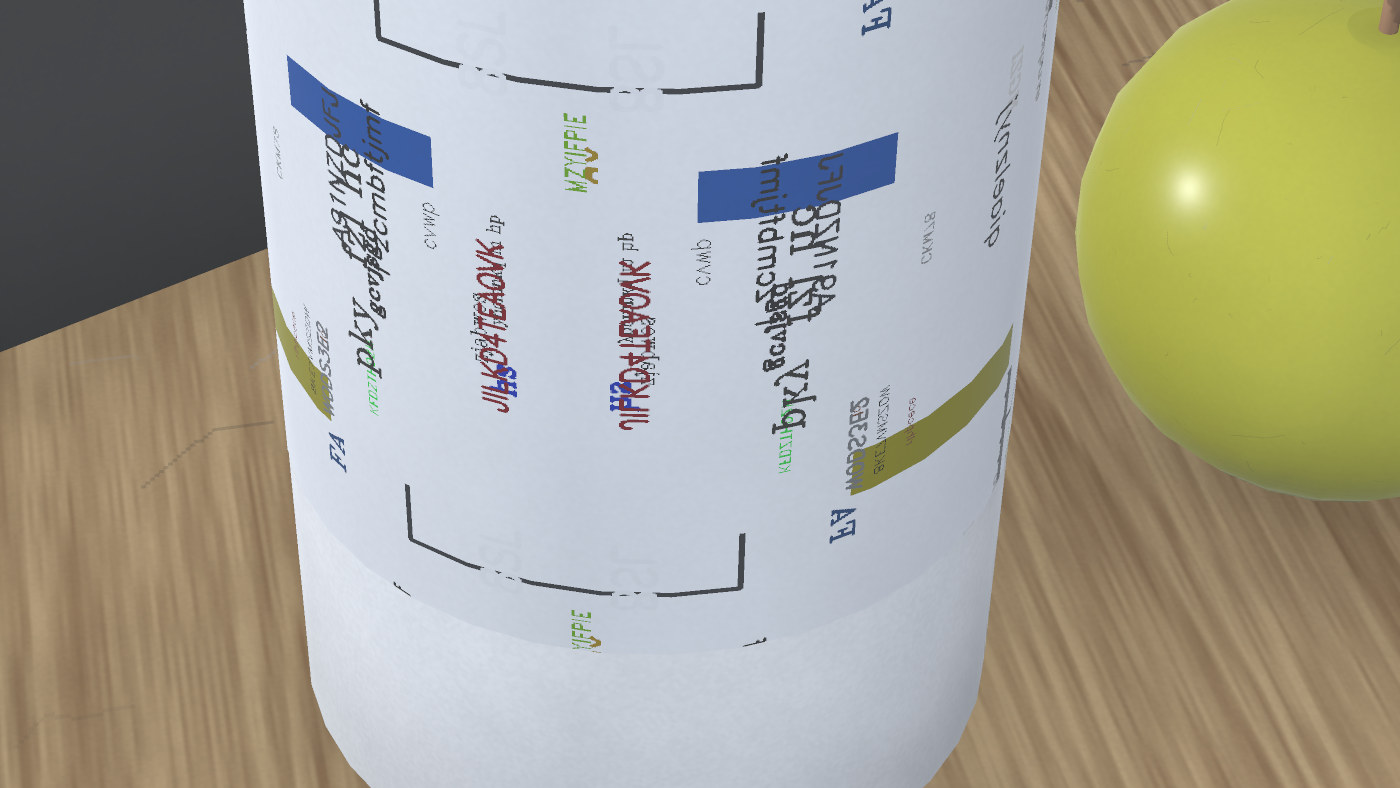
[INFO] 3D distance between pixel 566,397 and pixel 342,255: 3 centimetres
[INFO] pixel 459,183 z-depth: 29 centimetres
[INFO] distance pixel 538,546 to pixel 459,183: 5 centimetres
